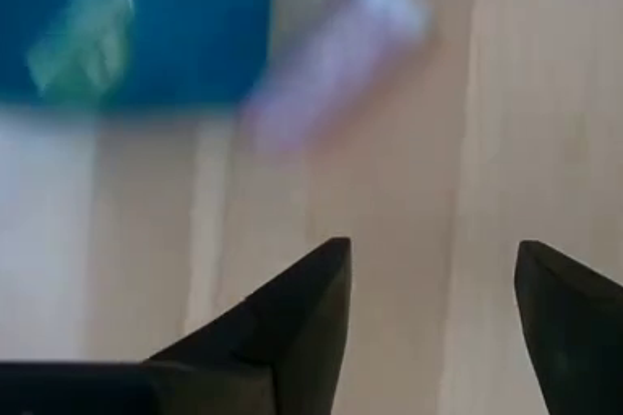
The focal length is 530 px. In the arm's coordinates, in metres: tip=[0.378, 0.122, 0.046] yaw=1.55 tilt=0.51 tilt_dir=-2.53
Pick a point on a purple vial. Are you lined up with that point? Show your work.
Purple vial: pixel (338, 46)
Where the gripper would land: (474, 248)
Offset right in the picture ≈ -0.033 m
Offset up in the picture ≈ 0.057 m
Picture right, in the arm's axes = (cos(yaw), sin(yaw)) = (cos(1.55), sin(1.55)) = (0.021, 1.000)
Picture up, in the arm's axes = (-sin(yaw), cos(yaw)) = (-1.000, 0.021)
Move = offset right * picture right + offset up * picture up = -0.033 * (0.021, 1.000) + 0.057 * (-1.000, 0.021) = (-0.058, -0.032) m
Goal = tip + move = (0.378, 0.122) + (-0.058, -0.032) = (0.320, 0.090) m
Distance to move = sqrt((-0.058)^2 + (-0.032)^2) = 0.066 m
Lined up (within 0.02 m)? 0.066 >= 0.02, so no
